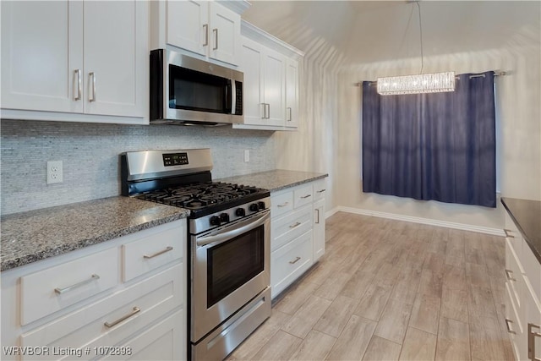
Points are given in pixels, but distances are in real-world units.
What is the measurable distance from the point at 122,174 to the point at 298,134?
8.79 feet

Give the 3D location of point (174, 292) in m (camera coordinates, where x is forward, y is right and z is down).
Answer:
(1.53, -0.48, 0.56)

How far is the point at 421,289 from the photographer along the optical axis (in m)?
2.71

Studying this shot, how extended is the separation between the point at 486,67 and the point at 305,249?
12.1ft

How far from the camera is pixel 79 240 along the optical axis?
112 cm

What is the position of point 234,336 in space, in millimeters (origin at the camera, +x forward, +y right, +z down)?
(1887, -221, 958)

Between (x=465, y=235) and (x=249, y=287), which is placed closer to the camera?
(x=249, y=287)

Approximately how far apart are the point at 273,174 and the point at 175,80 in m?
1.49

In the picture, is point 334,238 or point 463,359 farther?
point 334,238

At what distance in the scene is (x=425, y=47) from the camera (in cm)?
436

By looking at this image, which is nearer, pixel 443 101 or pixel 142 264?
pixel 142 264

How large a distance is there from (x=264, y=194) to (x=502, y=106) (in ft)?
12.8

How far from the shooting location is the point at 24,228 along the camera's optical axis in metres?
1.25

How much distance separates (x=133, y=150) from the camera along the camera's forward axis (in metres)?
2.00

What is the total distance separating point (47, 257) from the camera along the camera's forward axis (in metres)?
1.03

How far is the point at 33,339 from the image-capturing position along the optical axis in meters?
1.03

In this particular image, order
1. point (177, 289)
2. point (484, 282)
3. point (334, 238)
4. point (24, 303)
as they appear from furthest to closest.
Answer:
point (334, 238), point (484, 282), point (177, 289), point (24, 303)

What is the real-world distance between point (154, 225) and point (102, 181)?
2.23ft

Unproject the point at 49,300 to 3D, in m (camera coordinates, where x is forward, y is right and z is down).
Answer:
(1.05, -0.76, 0.41)

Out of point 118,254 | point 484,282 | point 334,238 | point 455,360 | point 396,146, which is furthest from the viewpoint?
point 396,146

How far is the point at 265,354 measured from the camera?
187 centimetres

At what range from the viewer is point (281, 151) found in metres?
3.71

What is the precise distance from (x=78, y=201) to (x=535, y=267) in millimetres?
2198
